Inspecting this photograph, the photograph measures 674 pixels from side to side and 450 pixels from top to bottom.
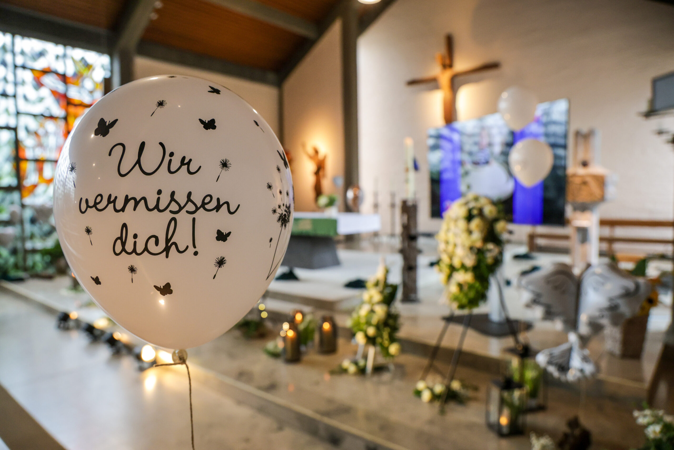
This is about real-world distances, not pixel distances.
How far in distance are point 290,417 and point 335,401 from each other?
0.23m

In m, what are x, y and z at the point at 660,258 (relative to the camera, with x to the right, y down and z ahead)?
(2.48, 0.26, 3.24)

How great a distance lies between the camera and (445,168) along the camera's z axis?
20.2 ft

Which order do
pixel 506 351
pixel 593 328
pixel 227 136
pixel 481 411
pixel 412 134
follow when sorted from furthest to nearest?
pixel 412 134
pixel 506 351
pixel 481 411
pixel 593 328
pixel 227 136

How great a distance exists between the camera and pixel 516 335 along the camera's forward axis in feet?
8.14

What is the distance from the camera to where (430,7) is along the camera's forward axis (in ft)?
26.2

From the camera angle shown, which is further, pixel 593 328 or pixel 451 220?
pixel 451 220

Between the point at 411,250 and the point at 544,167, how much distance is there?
1250mm

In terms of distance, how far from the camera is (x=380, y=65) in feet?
29.0

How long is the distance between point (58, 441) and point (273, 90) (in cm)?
908

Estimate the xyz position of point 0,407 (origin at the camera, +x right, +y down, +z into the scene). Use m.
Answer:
(-1.59, 0.86, 1.99)

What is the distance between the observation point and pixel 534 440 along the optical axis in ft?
5.43

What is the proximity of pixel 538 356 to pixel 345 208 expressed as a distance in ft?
22.8

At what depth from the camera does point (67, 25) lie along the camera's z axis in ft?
23.2

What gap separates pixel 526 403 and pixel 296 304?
2274 mm

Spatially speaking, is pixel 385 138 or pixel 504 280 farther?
pixel 385 138

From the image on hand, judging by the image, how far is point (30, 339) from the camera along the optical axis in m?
3.43

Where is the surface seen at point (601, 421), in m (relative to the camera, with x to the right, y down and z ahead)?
(1.19, 0.89, 1.91)

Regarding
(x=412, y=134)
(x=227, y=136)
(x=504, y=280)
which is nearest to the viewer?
(x=227, y=136)

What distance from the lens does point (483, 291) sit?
204cm

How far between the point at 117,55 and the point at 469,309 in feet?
25.0

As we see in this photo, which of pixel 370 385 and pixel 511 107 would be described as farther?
pixel 511 107

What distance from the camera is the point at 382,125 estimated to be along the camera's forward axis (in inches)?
348
